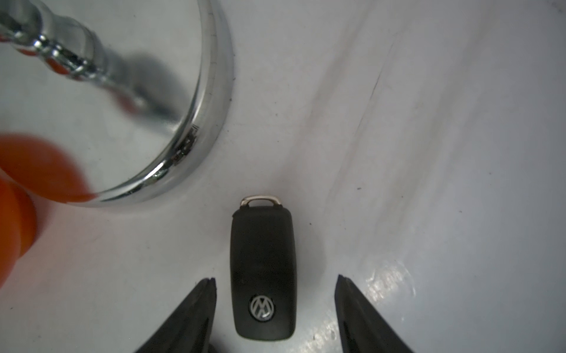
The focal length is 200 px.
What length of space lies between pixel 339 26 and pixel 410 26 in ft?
0.12

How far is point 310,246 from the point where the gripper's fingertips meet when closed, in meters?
0.03

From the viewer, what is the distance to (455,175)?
4.18 inches

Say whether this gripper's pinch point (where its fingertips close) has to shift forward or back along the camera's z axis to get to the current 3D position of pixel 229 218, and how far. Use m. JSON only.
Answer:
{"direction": "forward", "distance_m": 0.022}

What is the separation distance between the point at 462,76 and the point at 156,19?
0.528 ft

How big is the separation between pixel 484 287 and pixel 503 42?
12.1 centimetres

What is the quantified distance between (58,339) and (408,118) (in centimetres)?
24.9

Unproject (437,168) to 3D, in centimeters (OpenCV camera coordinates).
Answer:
(8.8, -0.4, 10.7)

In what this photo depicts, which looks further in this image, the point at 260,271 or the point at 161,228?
the point at 161,228

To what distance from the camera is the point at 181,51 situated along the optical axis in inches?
3.86

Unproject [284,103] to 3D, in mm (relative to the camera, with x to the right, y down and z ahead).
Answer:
(5, -39, 114)

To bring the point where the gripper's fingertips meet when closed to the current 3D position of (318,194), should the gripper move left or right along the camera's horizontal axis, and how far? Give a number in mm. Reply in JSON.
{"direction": "right", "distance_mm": 24}

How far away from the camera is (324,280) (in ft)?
0.37

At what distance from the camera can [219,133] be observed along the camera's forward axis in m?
0.12

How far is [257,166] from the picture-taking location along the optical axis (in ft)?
0.38

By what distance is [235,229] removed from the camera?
0.335 ft

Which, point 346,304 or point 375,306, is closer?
point 346,304

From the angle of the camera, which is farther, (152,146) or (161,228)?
(161,228)

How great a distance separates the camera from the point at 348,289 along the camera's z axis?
0.09 metres

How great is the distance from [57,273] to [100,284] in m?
0.03

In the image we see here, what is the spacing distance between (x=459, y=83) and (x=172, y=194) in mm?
172

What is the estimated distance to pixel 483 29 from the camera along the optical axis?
4.13 inches

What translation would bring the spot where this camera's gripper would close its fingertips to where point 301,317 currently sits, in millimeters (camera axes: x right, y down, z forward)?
(15, 25, 18)

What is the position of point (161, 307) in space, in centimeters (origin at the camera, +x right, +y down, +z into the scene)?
(-7.0, 7.5, 12.1)

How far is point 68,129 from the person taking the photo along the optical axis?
0.338 ft
